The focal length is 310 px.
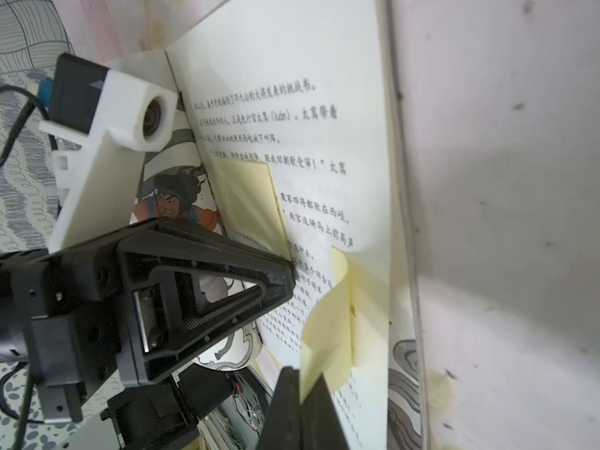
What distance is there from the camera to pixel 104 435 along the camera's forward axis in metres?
0.350

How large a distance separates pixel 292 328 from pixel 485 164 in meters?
0.166

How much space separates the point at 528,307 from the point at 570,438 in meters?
0.038

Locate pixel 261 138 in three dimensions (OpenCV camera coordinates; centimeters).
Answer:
(-1.8, -3.8, 14.3)

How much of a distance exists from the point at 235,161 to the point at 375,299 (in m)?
0.104

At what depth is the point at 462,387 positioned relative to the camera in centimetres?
11.2

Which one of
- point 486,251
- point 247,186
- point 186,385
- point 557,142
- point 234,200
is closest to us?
point 557,142

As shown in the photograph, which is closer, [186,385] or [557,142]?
[557,142]

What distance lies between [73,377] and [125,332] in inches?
0.96

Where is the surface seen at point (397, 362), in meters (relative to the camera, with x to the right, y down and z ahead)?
(0.040, 0.052, 0.131)

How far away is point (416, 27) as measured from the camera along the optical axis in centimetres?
7.2

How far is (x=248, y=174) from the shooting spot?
0.168 m

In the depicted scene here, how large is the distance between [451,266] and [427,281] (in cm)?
1.2

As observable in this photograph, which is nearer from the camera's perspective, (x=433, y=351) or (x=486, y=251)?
(x=486, y=251)

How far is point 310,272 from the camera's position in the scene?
158mm

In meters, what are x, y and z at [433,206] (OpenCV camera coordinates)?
(0.039, -0.005, 0.090)

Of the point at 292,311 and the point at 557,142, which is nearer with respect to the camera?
the point at 557,142

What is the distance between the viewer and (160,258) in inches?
5.97

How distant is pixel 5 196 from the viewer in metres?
0.494

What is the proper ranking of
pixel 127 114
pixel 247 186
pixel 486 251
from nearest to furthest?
pixel 486 251 → pixel 127 114 → pixel 247 186

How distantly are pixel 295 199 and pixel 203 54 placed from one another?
8.7 centimetres

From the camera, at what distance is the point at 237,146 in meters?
0.165

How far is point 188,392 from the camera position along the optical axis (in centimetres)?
40.9
